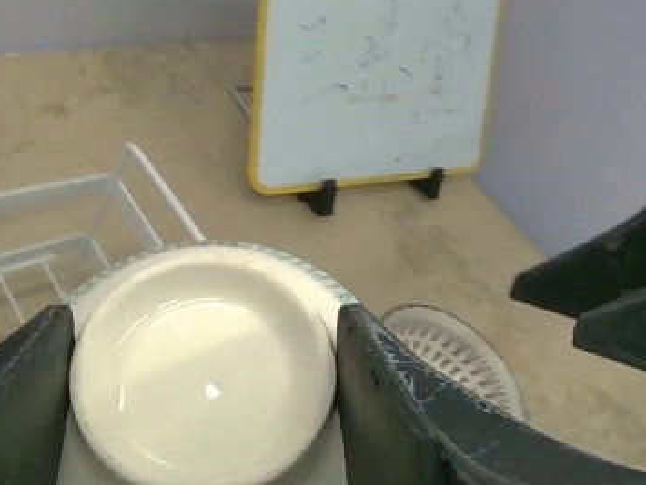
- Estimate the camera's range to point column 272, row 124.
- 21.2 in
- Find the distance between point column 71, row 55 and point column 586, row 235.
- 20.8 in
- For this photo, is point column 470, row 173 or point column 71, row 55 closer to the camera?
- point column 71, row 55
